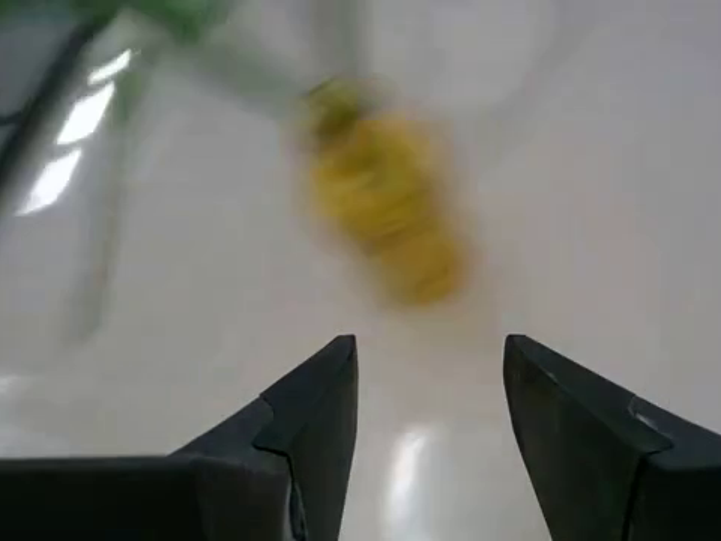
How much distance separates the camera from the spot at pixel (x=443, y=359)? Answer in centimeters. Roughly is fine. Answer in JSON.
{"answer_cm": 27}
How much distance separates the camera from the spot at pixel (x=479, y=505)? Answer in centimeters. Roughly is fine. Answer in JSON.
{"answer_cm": 23}
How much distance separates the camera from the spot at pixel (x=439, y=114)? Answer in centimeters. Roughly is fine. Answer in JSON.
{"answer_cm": 34}
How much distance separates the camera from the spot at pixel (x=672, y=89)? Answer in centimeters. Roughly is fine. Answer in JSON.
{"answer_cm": 29}
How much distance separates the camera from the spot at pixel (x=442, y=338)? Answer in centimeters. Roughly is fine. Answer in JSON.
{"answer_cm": 27}
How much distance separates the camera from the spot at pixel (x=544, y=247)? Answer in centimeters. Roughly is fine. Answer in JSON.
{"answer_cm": 28}
